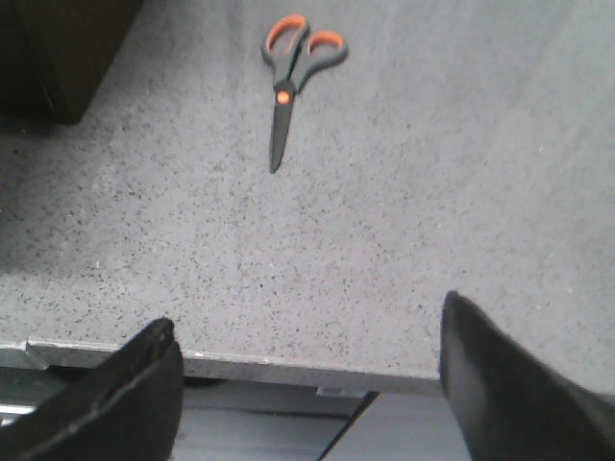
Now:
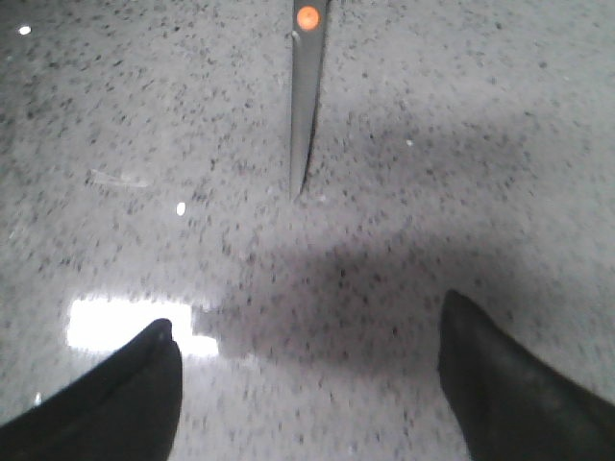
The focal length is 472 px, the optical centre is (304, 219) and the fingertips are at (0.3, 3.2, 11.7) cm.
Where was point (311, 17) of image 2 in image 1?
[285, 97]
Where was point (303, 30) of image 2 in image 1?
[280, 103]
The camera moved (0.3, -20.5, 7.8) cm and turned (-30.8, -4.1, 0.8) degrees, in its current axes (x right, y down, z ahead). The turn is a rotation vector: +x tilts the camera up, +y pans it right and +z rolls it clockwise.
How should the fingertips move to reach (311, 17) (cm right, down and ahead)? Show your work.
Match in image 1: (285, 97)
Lens distortion: small
Corrected for the turn = (285, 97) rotated by (30.8, 4.1, -0.8) degrees = (314, -258)
Shift in y = -258 - 17 = -275 px
Pixels from centre = -258 - 219 = -477 px
Depth = (focal length * move down - pixels from centre * move ahead) / shift = (472 * (-20.5) - (-477) * 7.8) / (-275) = (-9676 - (-3720.6)) / (-275) = -5955.4 / (-275) = 21.7 cm
Right of the camera = (x - centre x) * depth / focal length = (311 - 304) * 21.7 / 472 = 0.3 cm
Down from the camera = (y - centre y) * depth / focal length = (17 - 219) * 21.7 / 472 = -9.3 cm
From the fingertips = (right, down, depth) - fingertips = (0.3, -9.3, 21.7) - (0.3, 3.2, 11.7) = (0.0, -12.5, 10.0) cm
Between the fingers? no
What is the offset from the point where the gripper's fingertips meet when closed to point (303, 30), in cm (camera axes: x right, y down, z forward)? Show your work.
Match in image 1: (280, 103)
Lens distortion: small
Corrected for the turn = (280, 103) rotated by (30.8, 4.1, -0.8) degrees = (308, -246)
Shift in y = -246 - 30 = -276 px
Pixels from centre = -246 - 219 = -465 px
Depth = (focal length * move down - pixels from centre * move ahead) / shift = (472 * (-20.5) - (-465) * 7.8) / (-276) = (-9676 - (-3627)) / (-276) = -6049 / (-276) = 21.9 cm
Right of the camera = (x - centre x) * depth / focal length = (303 - 304) * 21.9 / 472 = 0.0 cm
Down from the camera = (y - centre y) * depth / focal length = (30 - 219) * 21.9 / 472 = -8.8 cm
From the fingertips = (right, down, depth) - fingertips = (0.0, -8.8, 21.9) - (0.3, 3.2, 11.7) = (-0.3, -12.0, 10.2) cm
Between the fingers? no
